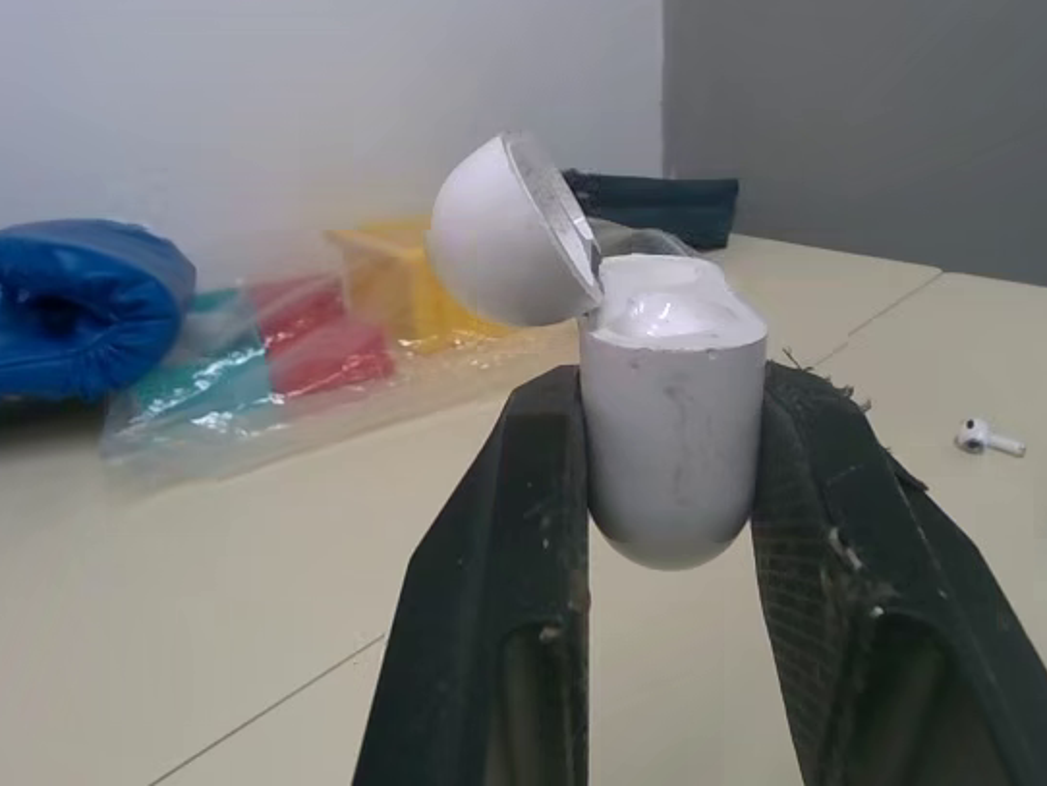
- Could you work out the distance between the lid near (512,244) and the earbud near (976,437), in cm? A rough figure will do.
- 36 cm
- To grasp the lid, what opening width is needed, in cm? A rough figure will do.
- 2 cm
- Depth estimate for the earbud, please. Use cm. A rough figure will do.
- 37 cm
